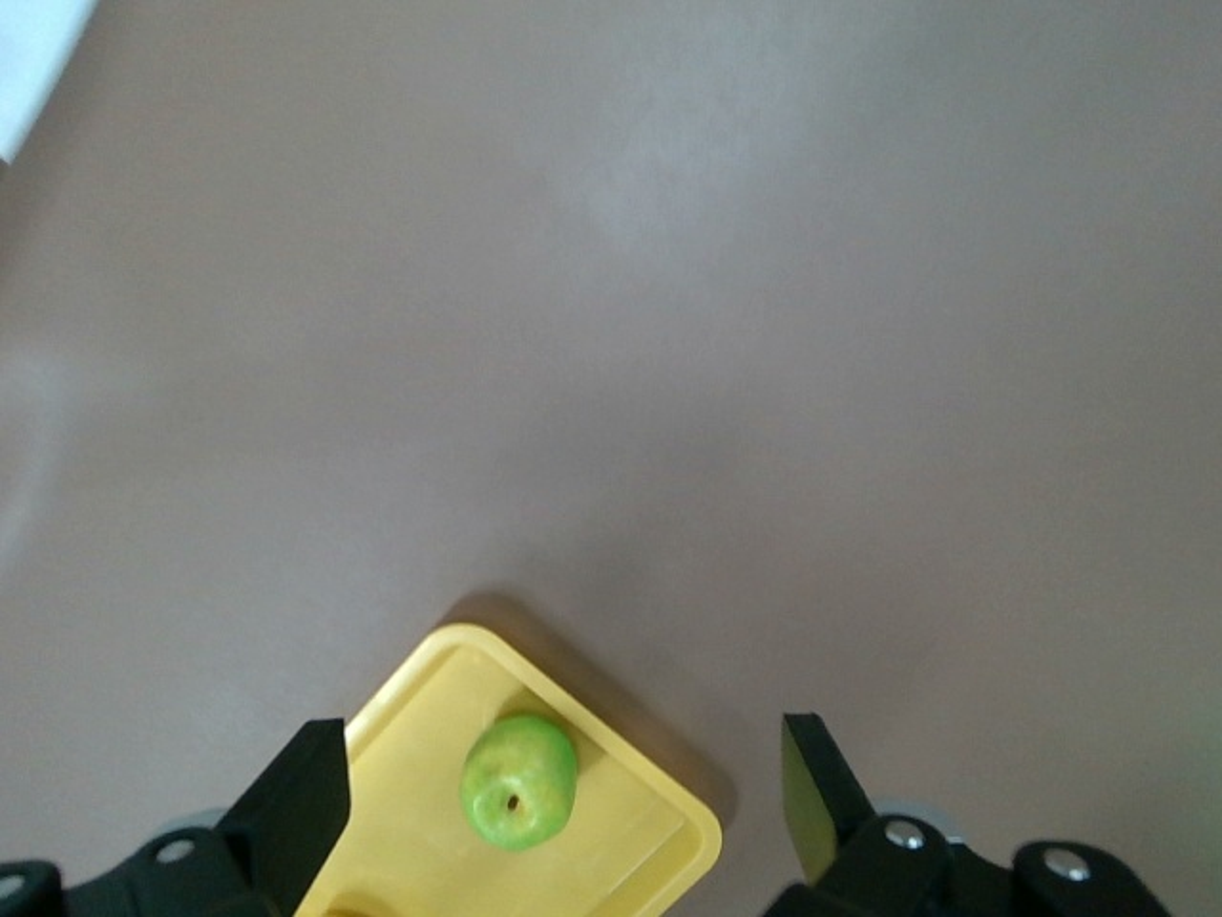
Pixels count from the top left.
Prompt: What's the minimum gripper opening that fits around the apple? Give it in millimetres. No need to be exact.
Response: 75 millimeters

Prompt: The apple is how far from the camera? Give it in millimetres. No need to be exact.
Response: 471 millimeters

